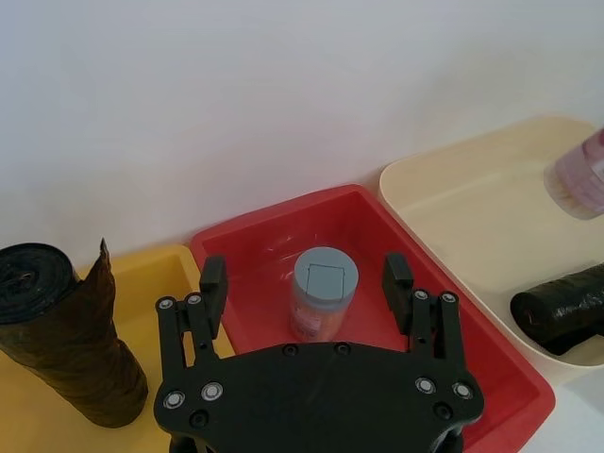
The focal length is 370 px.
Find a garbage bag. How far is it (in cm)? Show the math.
Position in the image: (561, 310)
Edges: (554, 279), (577, 345)
Size in the image = sqrt((577 - 554)^2 + (345 - 279)^2) = 70 px
True size ≈ 6.4 cm
Depth = focal length * true size / size in the image = 370 * 6.4 / 70 = 33.8 cm
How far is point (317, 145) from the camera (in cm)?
33.1
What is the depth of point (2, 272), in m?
0.172
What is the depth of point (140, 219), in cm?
29.1
